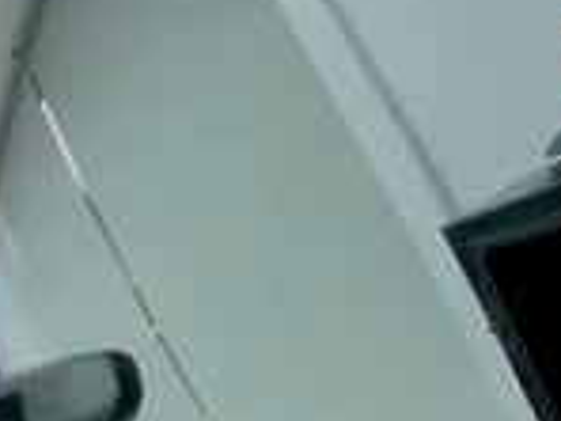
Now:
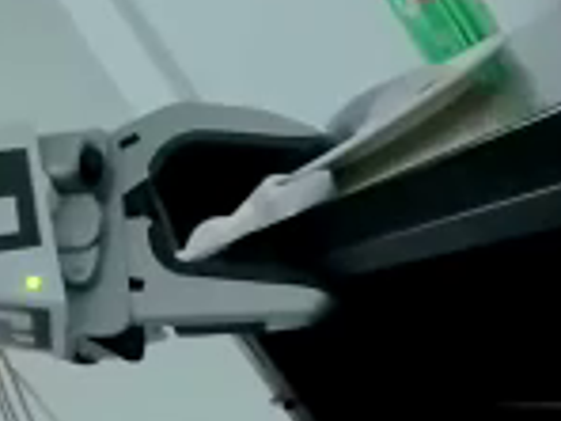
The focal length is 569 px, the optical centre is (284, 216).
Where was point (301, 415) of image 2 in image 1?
[512, 340]
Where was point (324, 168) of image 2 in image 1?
[548, 169]
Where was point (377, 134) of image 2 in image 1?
out of view
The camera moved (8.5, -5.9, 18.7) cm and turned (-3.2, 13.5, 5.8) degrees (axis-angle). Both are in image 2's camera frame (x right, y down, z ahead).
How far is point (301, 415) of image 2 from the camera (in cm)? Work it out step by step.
Same point in image 1: (512, 340)
Lens distortion: too large to triangulate
Depth ≈ 35.3 cm
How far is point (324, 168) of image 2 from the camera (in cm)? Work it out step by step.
Same point in image 1: (548, 169)
Lens distortion: too large to triangulate
Depth ≈ 26.5 cm
